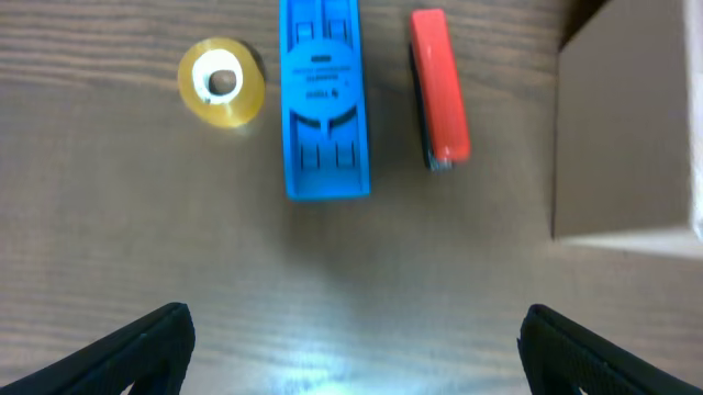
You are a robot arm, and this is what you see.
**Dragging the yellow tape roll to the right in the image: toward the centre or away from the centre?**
Toward the centre.

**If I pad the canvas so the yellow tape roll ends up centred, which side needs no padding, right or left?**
Right.

